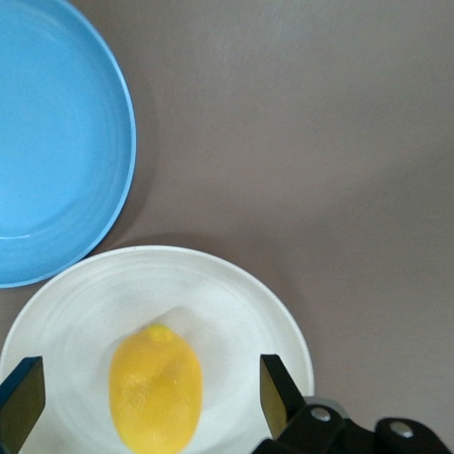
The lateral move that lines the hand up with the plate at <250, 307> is 6cm right.
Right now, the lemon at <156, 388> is 8cm from the gripper tips.
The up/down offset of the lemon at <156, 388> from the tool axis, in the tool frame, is 5cm down.
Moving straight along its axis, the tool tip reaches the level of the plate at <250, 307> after 9cm.
